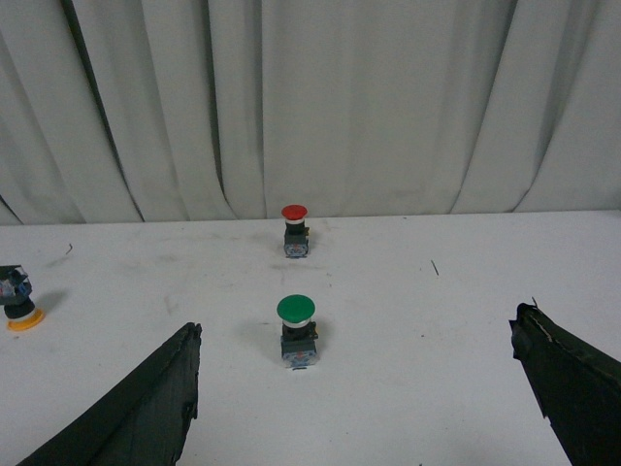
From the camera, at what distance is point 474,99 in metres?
0.567

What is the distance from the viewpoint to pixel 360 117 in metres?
0.588

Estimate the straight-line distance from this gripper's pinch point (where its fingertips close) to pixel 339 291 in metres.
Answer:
0.428

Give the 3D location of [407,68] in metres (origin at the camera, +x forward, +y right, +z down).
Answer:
(0.543, 0.135, -0.239)

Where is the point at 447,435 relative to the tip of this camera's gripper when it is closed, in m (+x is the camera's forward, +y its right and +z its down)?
(0.245, 0.115, 0.156)

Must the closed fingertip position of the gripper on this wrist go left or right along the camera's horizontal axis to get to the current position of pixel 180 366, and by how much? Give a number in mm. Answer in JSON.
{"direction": "left", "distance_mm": 37}

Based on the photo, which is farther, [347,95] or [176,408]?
[347,95]

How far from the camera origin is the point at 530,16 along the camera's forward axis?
493 mm

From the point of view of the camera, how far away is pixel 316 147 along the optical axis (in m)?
0.615

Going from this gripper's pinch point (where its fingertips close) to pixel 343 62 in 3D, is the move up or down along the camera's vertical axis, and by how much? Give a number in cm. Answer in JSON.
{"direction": "up", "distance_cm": 27.0}

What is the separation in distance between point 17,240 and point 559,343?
816 mm

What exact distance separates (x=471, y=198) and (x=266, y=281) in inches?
15.21

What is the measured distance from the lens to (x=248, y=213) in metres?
0.698

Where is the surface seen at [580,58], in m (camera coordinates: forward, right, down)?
(0.530, 0.373, -0.248)

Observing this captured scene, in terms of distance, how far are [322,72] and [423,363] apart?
1.344 feet

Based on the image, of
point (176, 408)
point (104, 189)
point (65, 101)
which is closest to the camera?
point (176, 408)

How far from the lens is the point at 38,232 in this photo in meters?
0.691

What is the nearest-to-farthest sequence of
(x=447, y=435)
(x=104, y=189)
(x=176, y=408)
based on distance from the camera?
(x=176, y=408) < (x=447, y=435) < (x=104, y=189)

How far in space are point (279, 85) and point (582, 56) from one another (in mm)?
421

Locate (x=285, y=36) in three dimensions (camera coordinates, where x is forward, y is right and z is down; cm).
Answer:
(52.1, -3.4, -27.3)

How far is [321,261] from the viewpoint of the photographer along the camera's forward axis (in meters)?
0.585

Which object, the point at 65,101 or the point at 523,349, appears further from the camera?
the point at 65,101

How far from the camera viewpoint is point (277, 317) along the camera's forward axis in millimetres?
482

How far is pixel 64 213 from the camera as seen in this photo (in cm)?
70.5

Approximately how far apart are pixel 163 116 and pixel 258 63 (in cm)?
17.0

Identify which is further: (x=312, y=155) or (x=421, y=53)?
(x=312, y=155)

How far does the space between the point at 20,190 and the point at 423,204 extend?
0.712m
